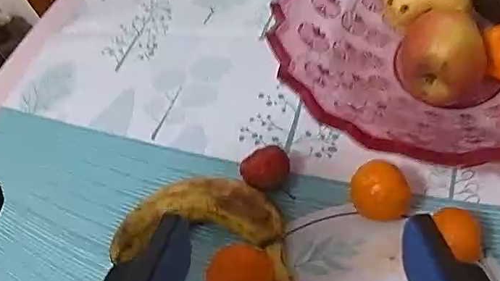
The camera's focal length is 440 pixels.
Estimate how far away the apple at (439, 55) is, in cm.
30.5
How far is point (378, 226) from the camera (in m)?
0.285
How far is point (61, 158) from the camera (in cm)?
39.7
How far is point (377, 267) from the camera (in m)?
0.268
